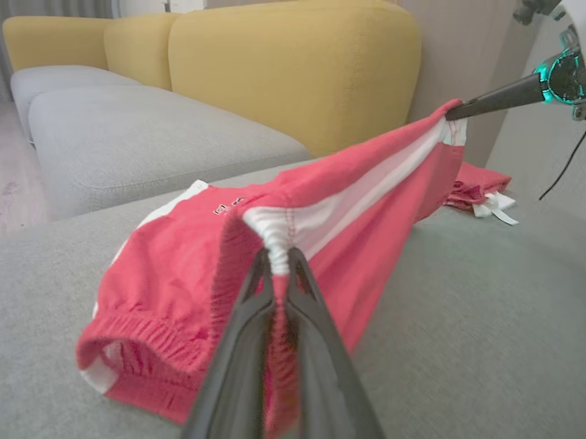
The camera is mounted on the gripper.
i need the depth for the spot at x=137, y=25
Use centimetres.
The depth is 159.8 centimeters.
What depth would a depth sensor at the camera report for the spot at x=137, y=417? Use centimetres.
Looks like 14.9 centimeters.
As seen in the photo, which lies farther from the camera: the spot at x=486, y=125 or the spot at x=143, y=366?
The spot at x=486, y=125 lies farther out.
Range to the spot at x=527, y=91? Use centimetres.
It's 26.2 centimeters away.
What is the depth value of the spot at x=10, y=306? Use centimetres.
The depth is 19.9 centimeters.
